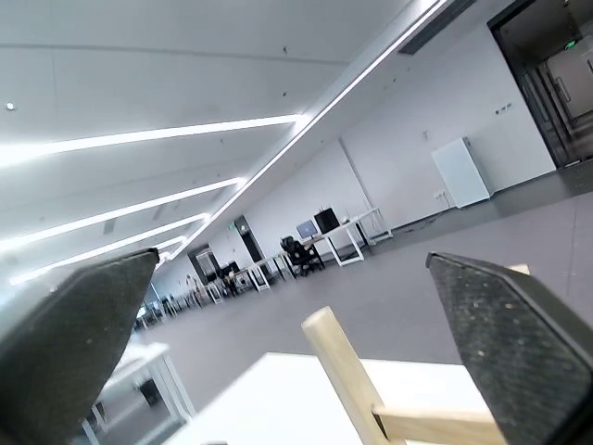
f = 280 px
- Looking at this photo, what's the depth of the spot at pixel <73, 368>?
- 60 millimeters
- What's the straight distance from the spot at pixel <78, 342> over to the spot at pixel <73, 368>?
- 5 millimeters
- Checking: how far is the spot at pixel <517, 290> from the spot at pixel <218, 402>?
- 831 millimeters
- how far away is the spot at pixel <218, 402> from the camera in this shot
- 735 millimeters
- How far is the spot at pixel <502, 373> away from the spot at pixel <480, 311>?
- 14 millimeters
- What's the depth to the spot at pixel <480, 311>?
- 71 millimeters
- Along the viewing direction, how far away is the spot at pixel <517, 290>?
- 61 millimeters
- In this picture, how far from the camera is the spot at pixel <502, 373>?
- 64 millimeters
